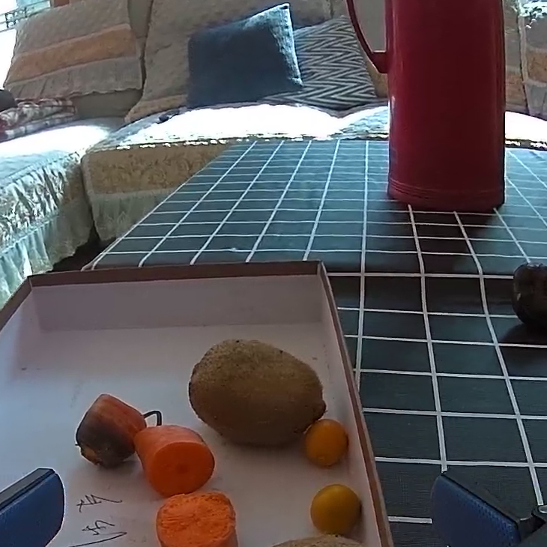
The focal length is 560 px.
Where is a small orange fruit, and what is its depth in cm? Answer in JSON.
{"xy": [326, 443], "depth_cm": 25.8}
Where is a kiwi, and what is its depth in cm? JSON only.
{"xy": [259, 396], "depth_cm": 26.1}
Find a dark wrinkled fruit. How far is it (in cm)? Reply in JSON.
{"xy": [539, 291], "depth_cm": 35.5}
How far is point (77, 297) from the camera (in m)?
0.379
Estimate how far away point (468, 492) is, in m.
0.117
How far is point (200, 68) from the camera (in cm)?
181.1
